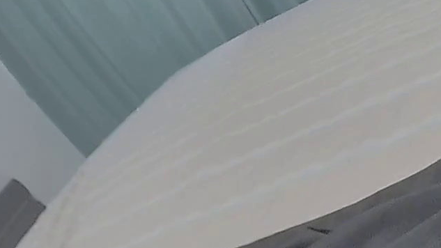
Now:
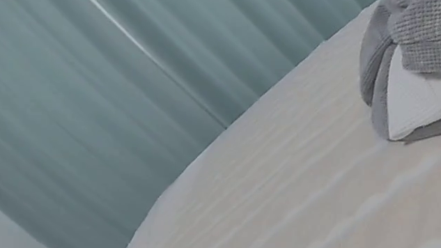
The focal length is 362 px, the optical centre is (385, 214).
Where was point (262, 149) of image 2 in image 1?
[329, 32]
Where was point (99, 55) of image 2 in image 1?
out of view
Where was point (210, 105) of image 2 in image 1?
out of view
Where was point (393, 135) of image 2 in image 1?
out of view
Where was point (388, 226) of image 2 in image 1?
out of view
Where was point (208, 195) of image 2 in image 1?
[260, 63]
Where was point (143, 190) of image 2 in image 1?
[153, 68]
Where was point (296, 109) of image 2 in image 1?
[366, 9]
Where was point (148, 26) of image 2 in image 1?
out of view
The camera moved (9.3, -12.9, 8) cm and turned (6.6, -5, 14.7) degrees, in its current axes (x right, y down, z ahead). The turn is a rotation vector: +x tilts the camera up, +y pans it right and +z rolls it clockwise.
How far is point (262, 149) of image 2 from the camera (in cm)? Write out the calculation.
Same point in image 1: (329, 32)
Lens distortion: too large to triangulate
Estimated depth ≈ 62.6 cm
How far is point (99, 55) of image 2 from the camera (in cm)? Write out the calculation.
Same point in image 1: out of view, so can't triangulate
Estimated depth ≈ 126.0 cm
